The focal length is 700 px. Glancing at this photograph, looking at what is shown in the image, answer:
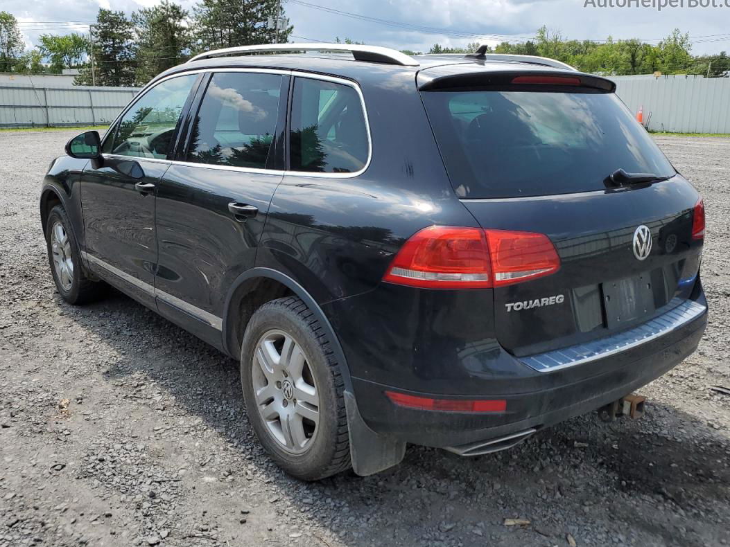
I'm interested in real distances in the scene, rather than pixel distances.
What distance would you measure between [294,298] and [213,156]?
1101 millimetres

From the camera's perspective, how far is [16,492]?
3.03 m

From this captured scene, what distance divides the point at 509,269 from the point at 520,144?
0.61 metres

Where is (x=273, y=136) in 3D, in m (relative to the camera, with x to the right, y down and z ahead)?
(-0.44, -0.66, 3.34)

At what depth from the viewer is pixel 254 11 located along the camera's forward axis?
77.0 meters

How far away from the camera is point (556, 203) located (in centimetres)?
263

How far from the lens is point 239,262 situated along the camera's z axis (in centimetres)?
327

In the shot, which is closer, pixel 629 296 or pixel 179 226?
pixel 629 296

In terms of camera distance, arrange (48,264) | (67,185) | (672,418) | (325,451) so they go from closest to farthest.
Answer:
(325,451)
(672,418)
(67,185)
(48,264)

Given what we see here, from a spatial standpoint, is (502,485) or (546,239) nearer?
(546,239)

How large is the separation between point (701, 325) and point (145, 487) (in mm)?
2624

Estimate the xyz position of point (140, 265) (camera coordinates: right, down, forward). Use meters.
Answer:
(-1.38, -0.05, 4.28)

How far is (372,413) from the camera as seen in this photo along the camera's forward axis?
2661 mm

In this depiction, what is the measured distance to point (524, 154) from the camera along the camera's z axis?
2759 mm

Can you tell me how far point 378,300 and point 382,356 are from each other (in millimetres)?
212

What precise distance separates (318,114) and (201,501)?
1777mm

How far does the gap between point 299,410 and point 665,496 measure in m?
1.62

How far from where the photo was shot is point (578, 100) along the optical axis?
3.17m

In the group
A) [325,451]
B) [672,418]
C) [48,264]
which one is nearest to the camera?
[325,451]

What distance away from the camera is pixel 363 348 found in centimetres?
262

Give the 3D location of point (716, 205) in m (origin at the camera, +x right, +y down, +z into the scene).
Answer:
(5.16, -1.00, 10.23)

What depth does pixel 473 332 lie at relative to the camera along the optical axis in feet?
8.05

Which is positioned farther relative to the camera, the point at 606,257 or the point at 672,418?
the point at 672,418
